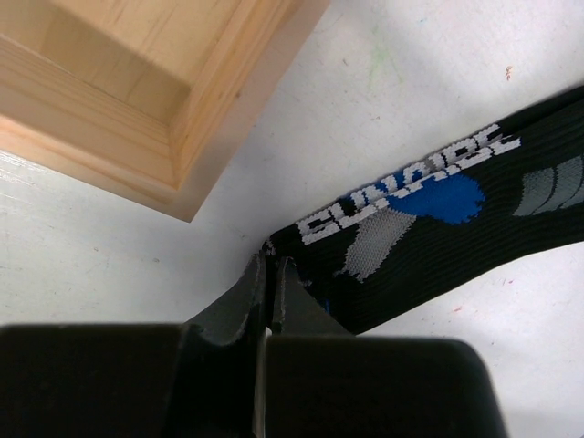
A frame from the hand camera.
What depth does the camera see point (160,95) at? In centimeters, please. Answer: 10.8 centimeters, roughly.
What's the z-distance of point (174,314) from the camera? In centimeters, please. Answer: The camera is 16.0 centimeters from point (174,314).
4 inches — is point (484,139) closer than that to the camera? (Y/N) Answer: N
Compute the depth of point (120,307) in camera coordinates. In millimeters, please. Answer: The depth is 149 millimeters.
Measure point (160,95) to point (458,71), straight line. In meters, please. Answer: approx 0.114 meters
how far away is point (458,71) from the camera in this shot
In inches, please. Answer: That's 5.6 inches.
